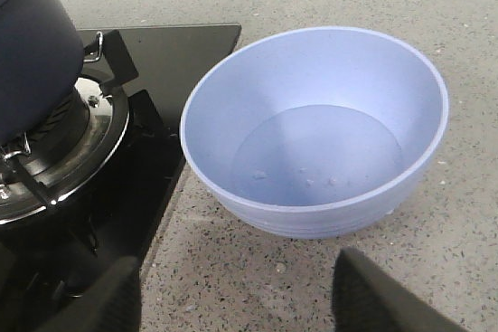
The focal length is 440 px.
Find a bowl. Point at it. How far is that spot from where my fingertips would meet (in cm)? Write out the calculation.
Where the fingertips would meet: pixel (241, 284), depth ~ 11.7 cm
Bowl: pixel (312, 130), depth ~ 31.9 cm
Ahead = object depth - fingertip depth = 31.9 - 11.7 = 20.2 cm
Right of the fingertips ~ 5.3 cm
Down from the fingertips ~ -5.6 cm
Total distance = sqrt(ahead**2 + right**2 + down**2) = sqrt(20.2**2 + 5.3**2 + (-5.6)**2) = 21.6 cm
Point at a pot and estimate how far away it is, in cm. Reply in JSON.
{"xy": [14, 52], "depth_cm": 27.4}
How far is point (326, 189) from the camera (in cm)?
29.1
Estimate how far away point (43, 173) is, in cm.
34.6
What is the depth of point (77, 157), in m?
0.354
